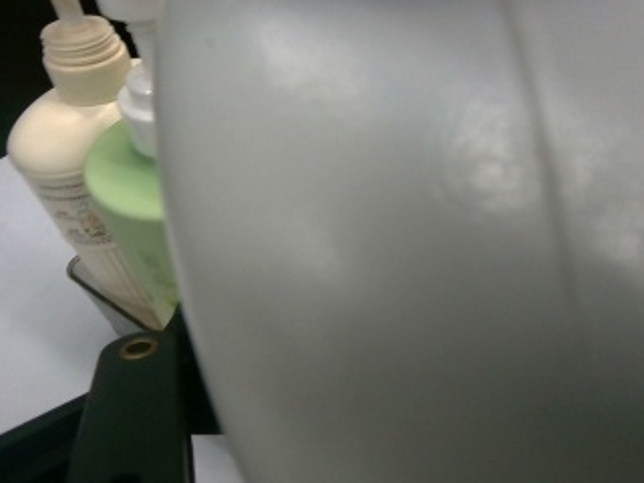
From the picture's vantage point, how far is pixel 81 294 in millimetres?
357

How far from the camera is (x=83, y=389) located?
30.9 cm

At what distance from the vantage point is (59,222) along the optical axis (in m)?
0.224

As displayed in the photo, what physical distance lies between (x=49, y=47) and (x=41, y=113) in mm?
29

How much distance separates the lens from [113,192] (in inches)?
6.49

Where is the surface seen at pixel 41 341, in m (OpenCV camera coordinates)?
(-0.210, 0.075, 0.331)

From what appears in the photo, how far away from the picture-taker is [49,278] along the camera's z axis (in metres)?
0.368

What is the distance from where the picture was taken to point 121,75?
198mm

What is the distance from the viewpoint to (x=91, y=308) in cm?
35.0

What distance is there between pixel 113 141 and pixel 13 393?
0.756ft

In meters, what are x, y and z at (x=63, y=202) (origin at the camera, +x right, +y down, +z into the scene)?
(-0.123, -0.019, 0.210)

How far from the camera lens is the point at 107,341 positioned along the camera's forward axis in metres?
0.332

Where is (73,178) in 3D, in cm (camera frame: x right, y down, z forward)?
(-11.3, -2.9, 20.1)

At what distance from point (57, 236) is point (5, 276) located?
51mm

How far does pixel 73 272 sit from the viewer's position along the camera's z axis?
0.917 feet
